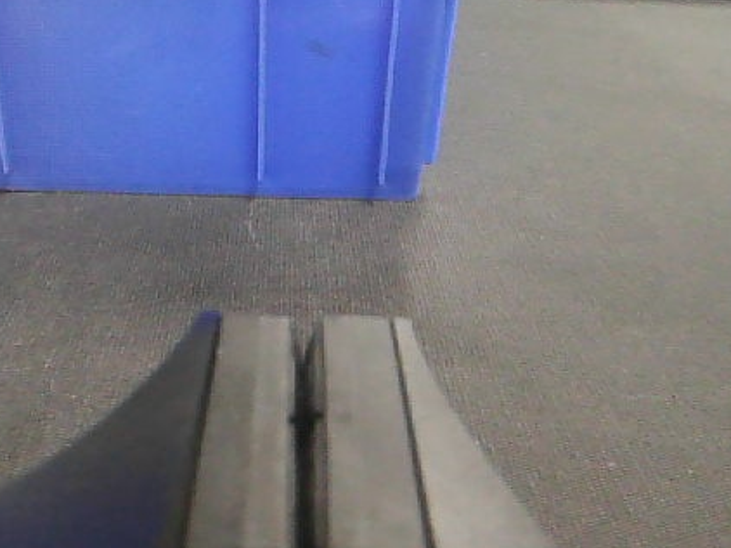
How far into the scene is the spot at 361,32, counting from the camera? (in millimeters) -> 420 mm
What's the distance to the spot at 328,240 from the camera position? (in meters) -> 0.43 m
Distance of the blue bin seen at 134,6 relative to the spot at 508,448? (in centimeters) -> 26 cm
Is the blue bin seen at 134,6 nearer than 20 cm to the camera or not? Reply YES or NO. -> NO
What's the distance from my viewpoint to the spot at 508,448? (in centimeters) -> 31 cm
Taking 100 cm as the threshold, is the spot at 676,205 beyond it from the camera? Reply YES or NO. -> NO
